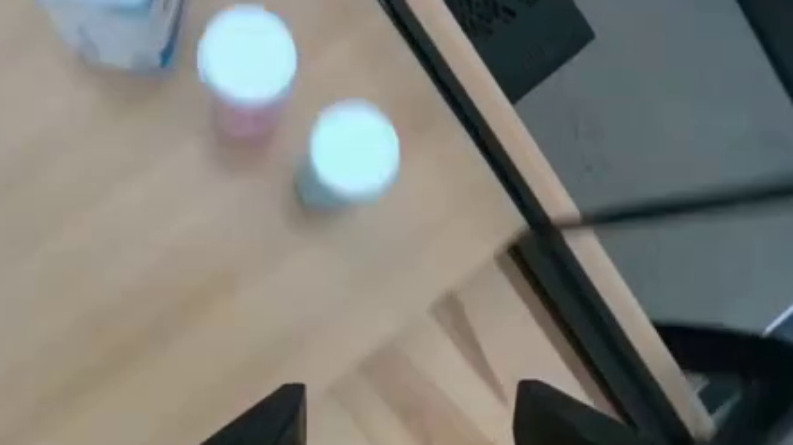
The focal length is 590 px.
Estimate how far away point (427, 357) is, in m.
0.290
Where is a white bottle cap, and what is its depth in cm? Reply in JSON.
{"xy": [248, 54], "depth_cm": 16.2}
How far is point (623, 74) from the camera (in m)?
1.230
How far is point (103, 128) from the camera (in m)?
0.212
